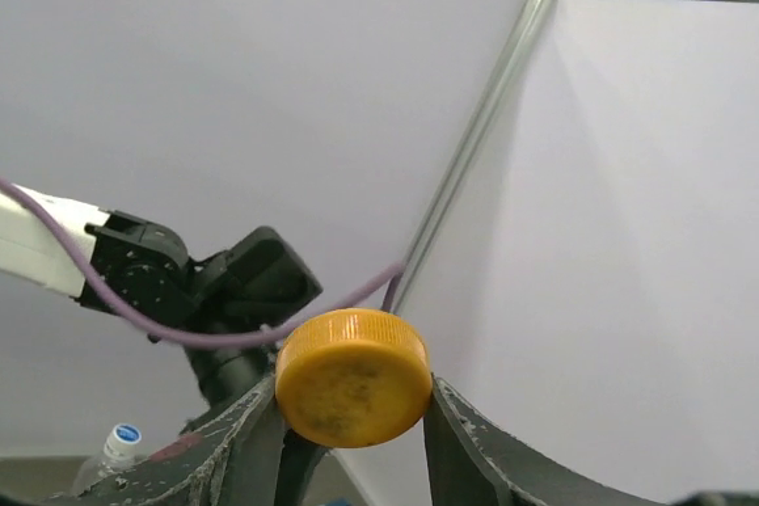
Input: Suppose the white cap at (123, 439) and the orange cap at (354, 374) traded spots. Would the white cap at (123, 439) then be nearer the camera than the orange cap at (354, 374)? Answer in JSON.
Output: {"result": "yes"}
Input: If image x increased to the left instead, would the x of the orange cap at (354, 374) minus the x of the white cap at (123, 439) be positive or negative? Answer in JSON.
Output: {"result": "negative"}
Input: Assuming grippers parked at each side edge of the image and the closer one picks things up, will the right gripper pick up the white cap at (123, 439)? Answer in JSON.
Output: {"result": "no"}
